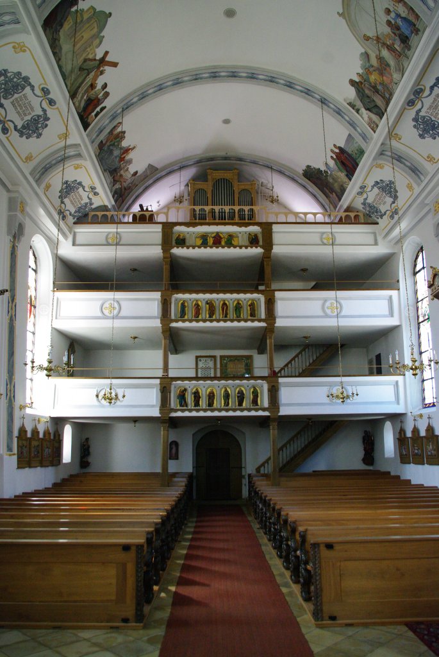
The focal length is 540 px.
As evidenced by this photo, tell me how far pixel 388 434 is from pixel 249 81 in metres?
11.6

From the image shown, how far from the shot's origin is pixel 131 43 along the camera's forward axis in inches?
510

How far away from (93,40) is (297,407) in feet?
34.8

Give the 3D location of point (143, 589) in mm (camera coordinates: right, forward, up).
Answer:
(-897, 6426, -3089)

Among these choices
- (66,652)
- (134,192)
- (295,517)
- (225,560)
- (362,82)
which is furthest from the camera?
(134,192)

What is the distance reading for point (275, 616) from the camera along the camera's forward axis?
605 centimetres

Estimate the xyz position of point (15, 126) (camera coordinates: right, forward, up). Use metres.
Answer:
(-4.42, 11.73, 4.36)

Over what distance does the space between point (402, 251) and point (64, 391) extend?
10095mm

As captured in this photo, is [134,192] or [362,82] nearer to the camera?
[362,82]

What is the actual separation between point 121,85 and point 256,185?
275 inches

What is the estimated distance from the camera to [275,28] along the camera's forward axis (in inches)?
514

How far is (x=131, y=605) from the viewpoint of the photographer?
577cm

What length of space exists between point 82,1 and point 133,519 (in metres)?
9.96

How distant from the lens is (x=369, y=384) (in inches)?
607

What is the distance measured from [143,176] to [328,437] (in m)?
11.0

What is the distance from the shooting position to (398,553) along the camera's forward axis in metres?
5.84

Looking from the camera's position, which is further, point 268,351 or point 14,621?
point 268,351

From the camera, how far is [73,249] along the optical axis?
54.2ft

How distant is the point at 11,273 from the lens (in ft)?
41.1

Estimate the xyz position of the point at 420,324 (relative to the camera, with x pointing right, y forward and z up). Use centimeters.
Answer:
(559, 1510, 12)

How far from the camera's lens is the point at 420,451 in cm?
1417

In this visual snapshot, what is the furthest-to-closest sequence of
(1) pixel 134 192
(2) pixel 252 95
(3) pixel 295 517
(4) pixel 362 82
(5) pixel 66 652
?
(1) pixel 134 192 → (2) pixel 252 95 → (4) pixel 362 82 → (3) pixel 295 517 → (5) pixel 66 652

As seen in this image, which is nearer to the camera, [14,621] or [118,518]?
[14,621]
